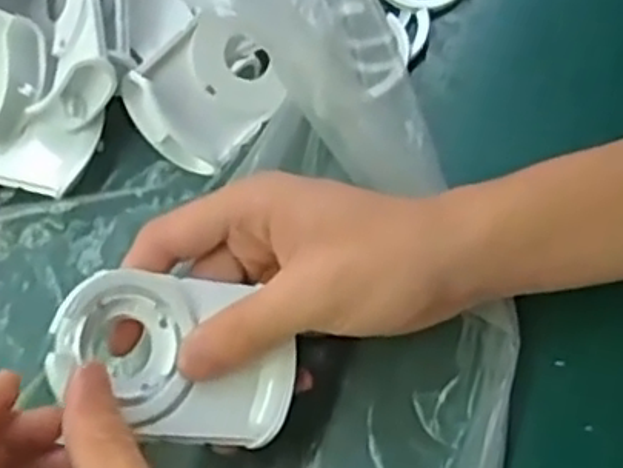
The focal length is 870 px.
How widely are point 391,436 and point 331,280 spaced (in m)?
0.079

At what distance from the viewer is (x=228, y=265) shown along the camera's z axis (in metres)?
0.329

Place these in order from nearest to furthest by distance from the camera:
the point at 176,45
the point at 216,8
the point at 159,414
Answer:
1. the point at 159,414
2. the point at 216,8
3. the point at 176,45

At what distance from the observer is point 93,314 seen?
0.984 feet

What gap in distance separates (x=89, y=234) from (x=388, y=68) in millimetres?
158

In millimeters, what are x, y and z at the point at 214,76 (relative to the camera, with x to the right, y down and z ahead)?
(-44, -73, 400)

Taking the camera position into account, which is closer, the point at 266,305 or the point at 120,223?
the point at 266,305

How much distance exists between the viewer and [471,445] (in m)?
0.339

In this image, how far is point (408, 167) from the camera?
1.243ft

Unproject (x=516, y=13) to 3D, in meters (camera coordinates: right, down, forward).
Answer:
(0.104, -0.112, 0.430)

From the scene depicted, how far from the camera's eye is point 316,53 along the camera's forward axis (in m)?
0.386

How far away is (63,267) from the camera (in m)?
0.398

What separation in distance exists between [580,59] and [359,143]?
0.127 m

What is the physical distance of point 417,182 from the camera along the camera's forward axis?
374mm

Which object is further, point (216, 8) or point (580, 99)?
point (580, 99)

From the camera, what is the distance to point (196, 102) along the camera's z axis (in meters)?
0.399

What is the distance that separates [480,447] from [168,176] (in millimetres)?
187

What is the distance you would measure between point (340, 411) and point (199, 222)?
0.098 m

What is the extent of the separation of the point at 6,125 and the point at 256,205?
0.489 feet

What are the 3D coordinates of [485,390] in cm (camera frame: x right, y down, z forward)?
(7.0, 6.3, 34.7)

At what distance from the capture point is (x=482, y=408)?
345 millimetres

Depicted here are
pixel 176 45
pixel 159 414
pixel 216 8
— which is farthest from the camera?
pixel 176 45

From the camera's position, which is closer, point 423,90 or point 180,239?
point 180,239
